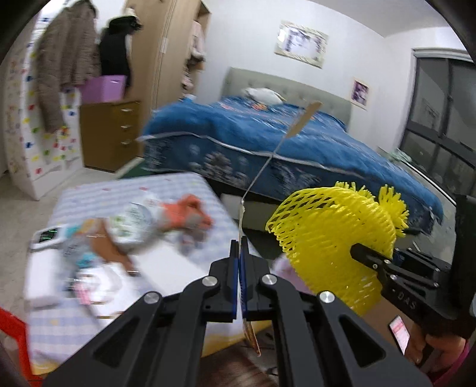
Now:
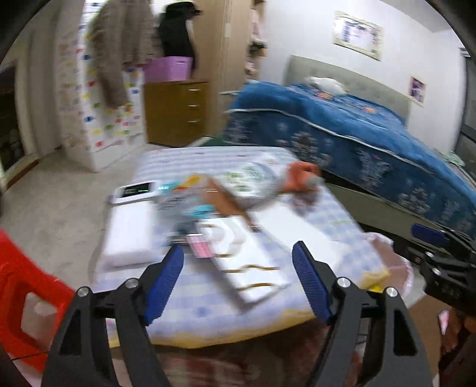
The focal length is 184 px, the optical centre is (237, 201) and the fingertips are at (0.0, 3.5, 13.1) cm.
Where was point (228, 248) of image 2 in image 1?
[103, 295]
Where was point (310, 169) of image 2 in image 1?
[196, 204]
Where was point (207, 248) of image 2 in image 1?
[86, 295]
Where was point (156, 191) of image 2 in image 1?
[61, 237]
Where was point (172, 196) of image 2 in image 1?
[72, 242]
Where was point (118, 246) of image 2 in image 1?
[32, 291]
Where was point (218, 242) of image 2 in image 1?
[94, 291]
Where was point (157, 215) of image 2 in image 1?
[63, 260]
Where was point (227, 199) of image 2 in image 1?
[112, 244]
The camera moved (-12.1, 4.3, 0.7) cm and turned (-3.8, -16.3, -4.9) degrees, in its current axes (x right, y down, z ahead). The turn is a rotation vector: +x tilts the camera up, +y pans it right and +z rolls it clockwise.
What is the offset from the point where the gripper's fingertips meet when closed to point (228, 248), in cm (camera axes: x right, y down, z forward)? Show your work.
In image 1: (103, 295)
Lens distortion: too large to triangulate
Depth ≈ 21.5 cm
Right of the camera = (x - centre x) × depth / focal length = (228 - 237) × 21.5 / 184 = -1.1 cm
Down from the camera = (y - centre y) × depth / focal length = (248 - 201) × 21.5 / 184 = 5.5 cm
Offset = (right, down, depth) - fingertips = (-1.1, 5.5, 21.5) - (0.0, 3.5, 13.1) = (-1.1, 2.0, 8.4) cm
Between the fingers? no
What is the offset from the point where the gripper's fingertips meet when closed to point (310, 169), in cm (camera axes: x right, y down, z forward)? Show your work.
In image 1: (196, 204)
Lens distortion: too large to triangulate
Depth ≈ 33.4 cm
Right of the camera ≈ 14.2 cm
Down from the camera ≈ -6.2 cm
Offset = (right, down, depth) - fingertips = (14.2, -6.2, 33.4) - (0.0, 3.5, 13.1) = (14.2, -9.7, 20.3) cm
Between the fingers? no
